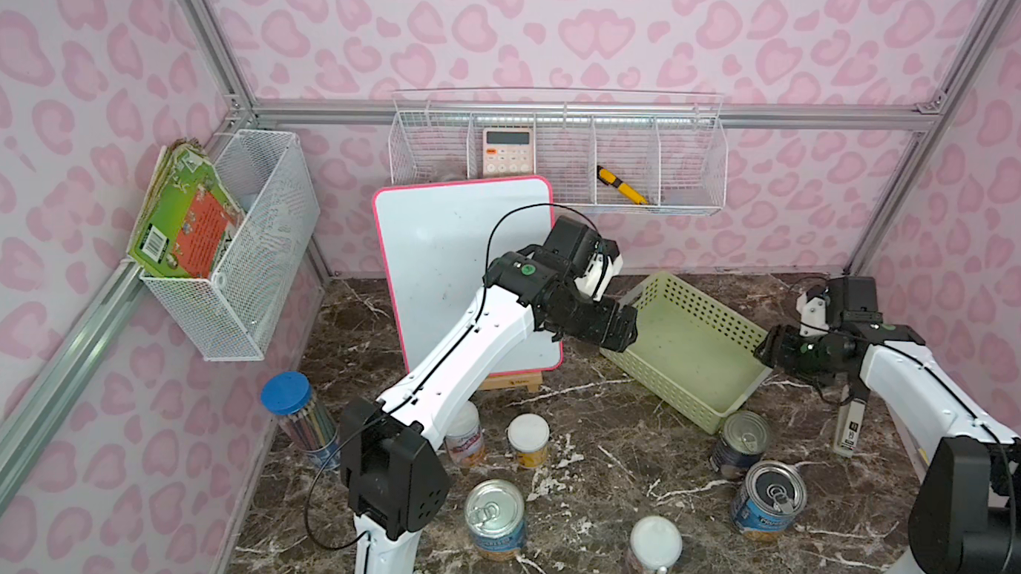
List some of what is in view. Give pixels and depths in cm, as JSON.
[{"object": "blue lid pencil jar", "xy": [293, 405], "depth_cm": 79.0}, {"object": "grey black stapler", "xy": [849, 423], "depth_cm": 95.1}, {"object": "small yellow white-lid can", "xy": [529, 434], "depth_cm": 90.7}, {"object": "yellow can white lid spoon", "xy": [654, 541], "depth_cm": 73.3}, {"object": "yellow black utility knife", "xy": [609, 177], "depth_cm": 100.1}, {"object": "green red booklet", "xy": [189, 218], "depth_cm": 74.9}]
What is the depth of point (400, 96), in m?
0.96
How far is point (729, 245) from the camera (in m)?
1.23
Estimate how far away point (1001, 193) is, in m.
0.87
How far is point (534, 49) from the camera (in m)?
0.91
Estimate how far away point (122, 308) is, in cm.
67.7
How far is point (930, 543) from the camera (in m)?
0.49
